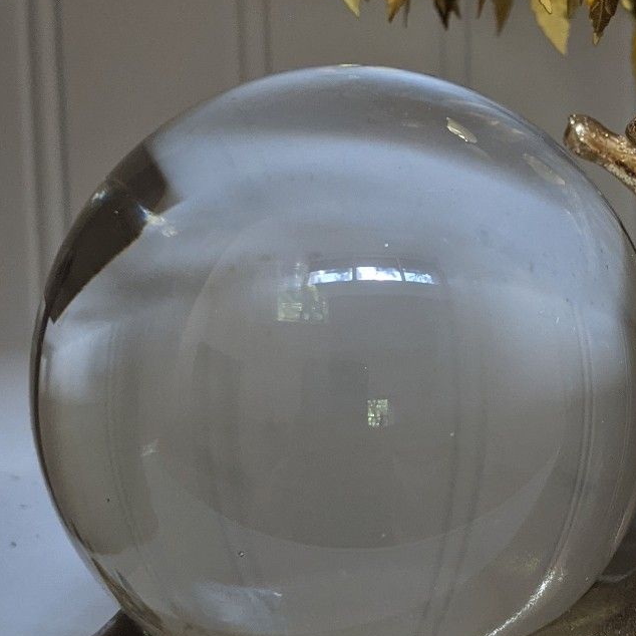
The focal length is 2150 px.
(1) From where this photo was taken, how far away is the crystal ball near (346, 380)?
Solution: 10.2 inches.
